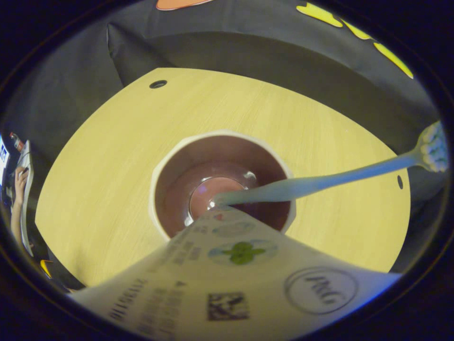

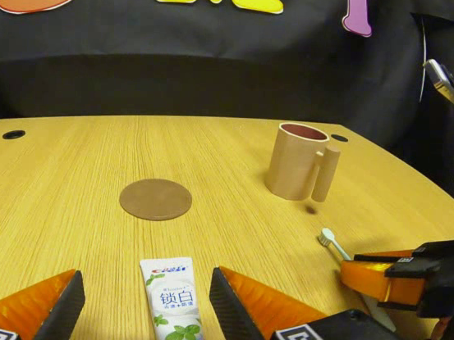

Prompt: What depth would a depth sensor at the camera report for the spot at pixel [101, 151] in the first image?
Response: 0.215 metres

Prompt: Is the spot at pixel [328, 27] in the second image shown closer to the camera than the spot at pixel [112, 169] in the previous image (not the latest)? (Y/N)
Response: N

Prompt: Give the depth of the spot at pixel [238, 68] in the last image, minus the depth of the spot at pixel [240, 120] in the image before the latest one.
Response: 0.387 metres

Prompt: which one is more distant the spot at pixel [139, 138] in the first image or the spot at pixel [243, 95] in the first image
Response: The spot at pixel [243, 95] in the first image

